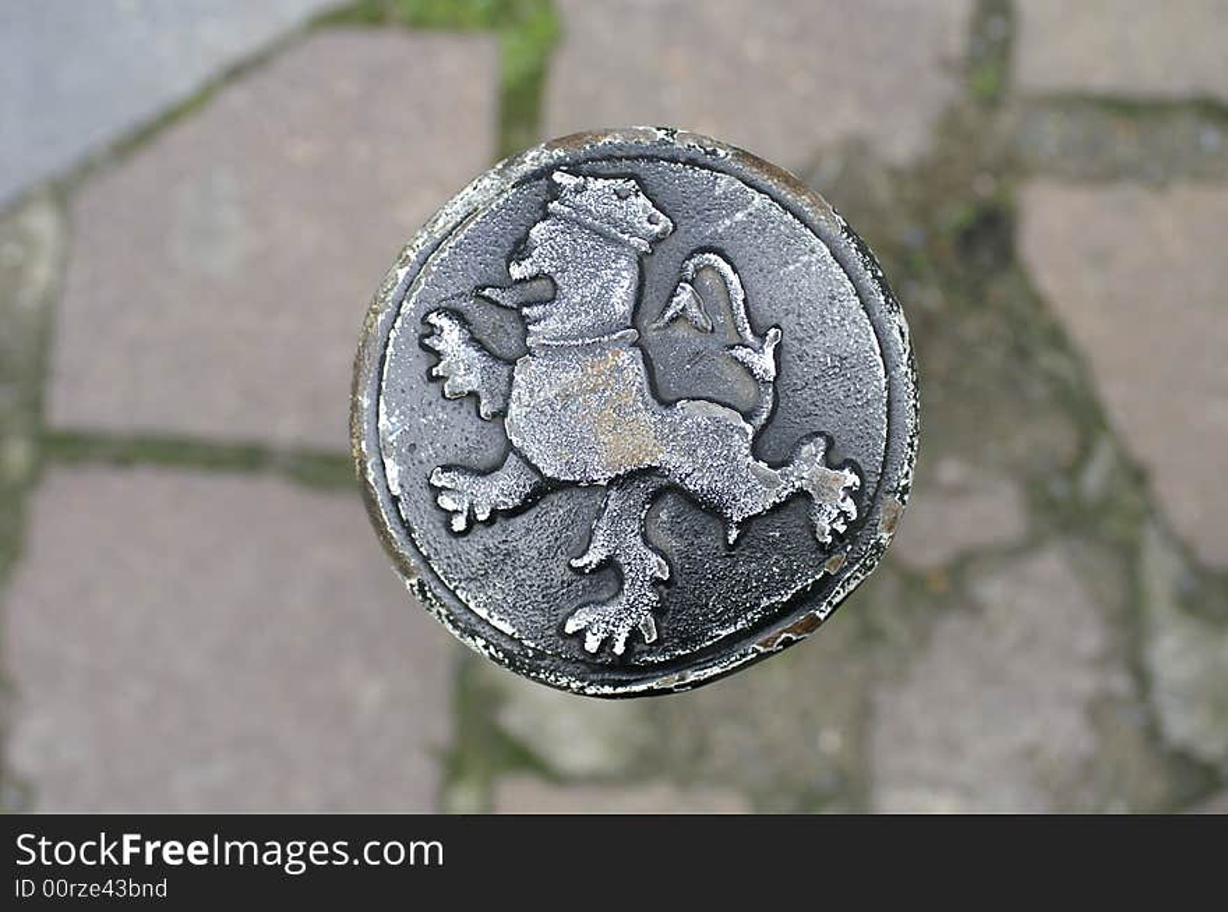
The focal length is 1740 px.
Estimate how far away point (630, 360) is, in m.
0.674
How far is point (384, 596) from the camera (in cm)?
98.3
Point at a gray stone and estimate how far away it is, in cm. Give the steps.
Location: (263, 240)
Endpoints: (78, 424), (463, 39)
Span in the image = √((463 - 78)² + (424 - 39)²) = 544 px
True span ≈ 31.0 cm
Depth = focal length · true span / span in the image = 1740 · 31.0 / 544 = 99.2 cm
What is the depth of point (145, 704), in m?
0.990
